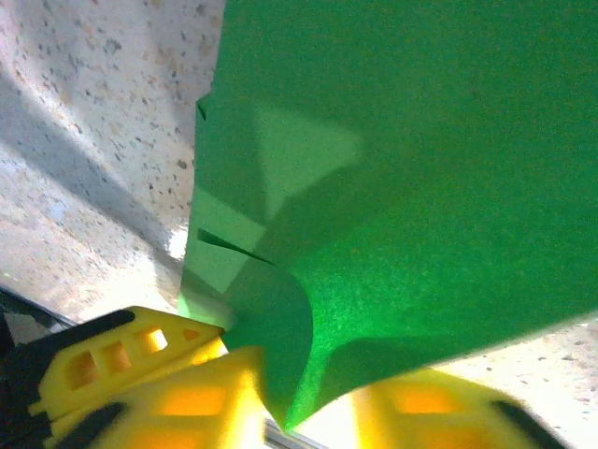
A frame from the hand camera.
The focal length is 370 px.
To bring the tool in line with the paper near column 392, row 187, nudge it right.
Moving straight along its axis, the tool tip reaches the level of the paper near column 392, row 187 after 0.6 centimetres.
